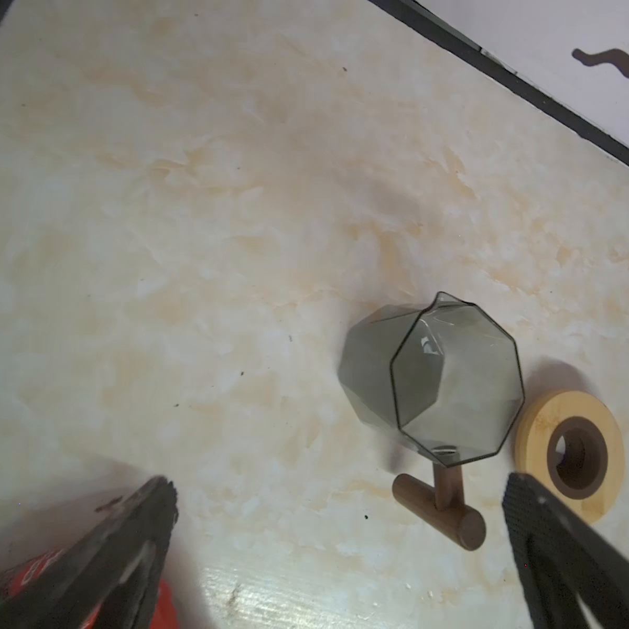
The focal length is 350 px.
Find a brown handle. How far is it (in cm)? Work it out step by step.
Position in the image: (437, 505)
Edge pixels: (429, 524), (462, 478)
Apparent span = √((462 − 429)² + (524 − 478)²) = 57 px
Physical span ≈ 3.3 cm
Depth = focal length × physical span / apparent span = 350 × 3.3 / 57 = 20.3 cm
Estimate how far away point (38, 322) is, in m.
0.23
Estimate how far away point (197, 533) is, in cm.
24.2
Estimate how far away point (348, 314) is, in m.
0.28
